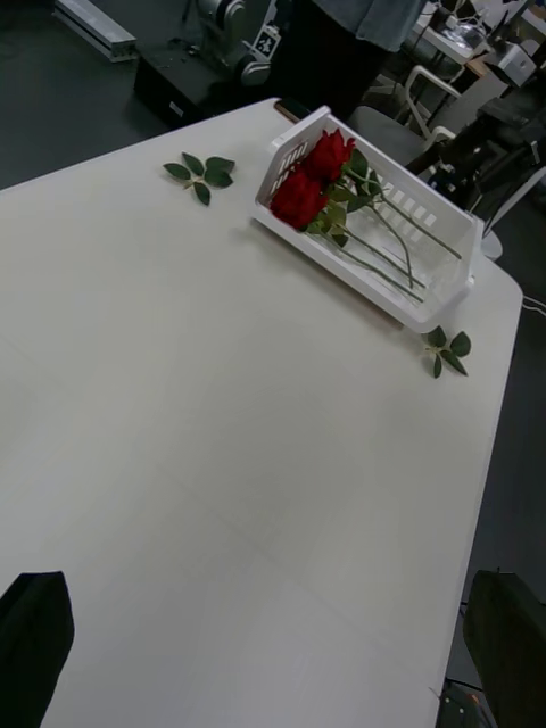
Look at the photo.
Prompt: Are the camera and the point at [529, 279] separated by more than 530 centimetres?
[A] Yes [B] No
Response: [B]

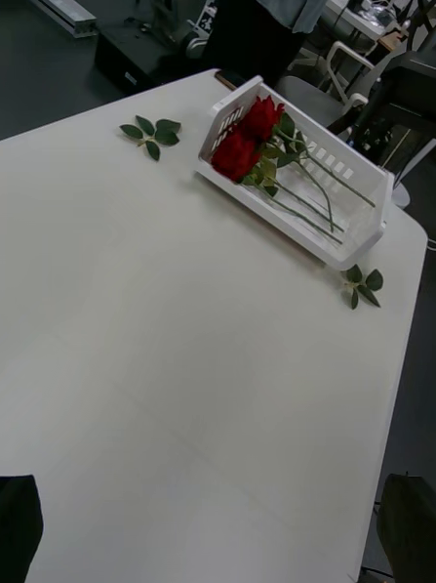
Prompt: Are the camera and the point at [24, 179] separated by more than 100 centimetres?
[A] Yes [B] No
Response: [B]

